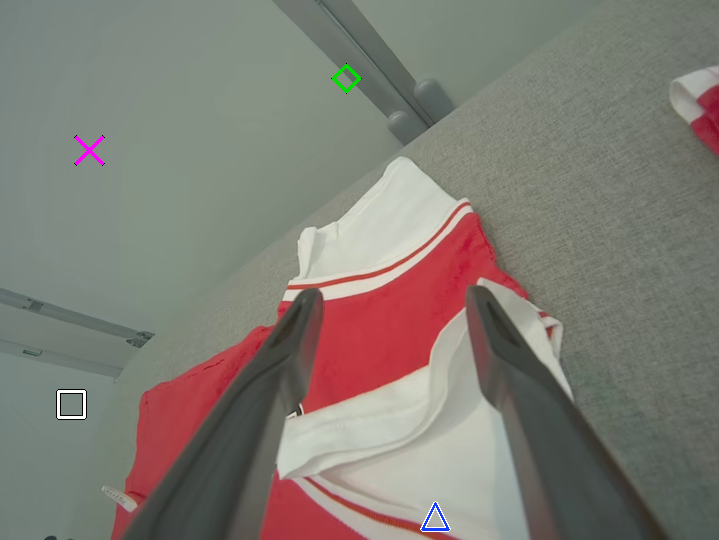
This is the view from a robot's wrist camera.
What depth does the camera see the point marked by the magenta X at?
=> 601 millimeters
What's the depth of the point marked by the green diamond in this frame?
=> 519 millimeters
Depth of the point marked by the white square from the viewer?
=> 895 millimeters
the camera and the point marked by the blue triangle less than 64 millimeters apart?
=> no
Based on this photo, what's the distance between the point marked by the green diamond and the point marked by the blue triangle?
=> 532 millimeters
